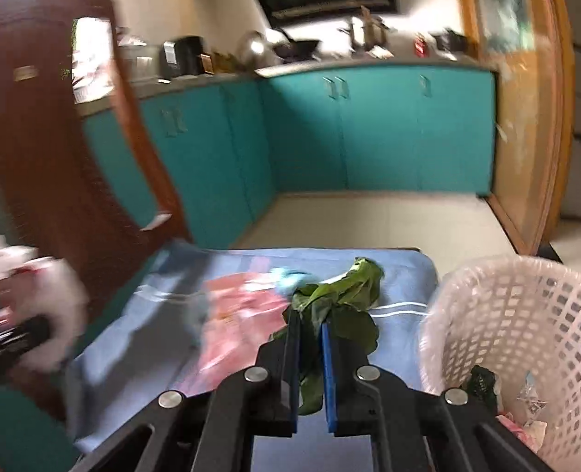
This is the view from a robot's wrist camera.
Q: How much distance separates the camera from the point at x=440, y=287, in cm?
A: 25.4
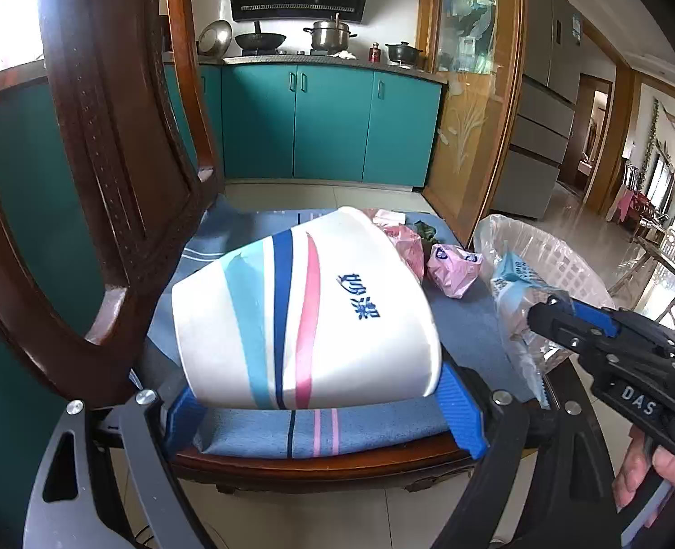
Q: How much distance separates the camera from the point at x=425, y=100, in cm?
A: 133.0
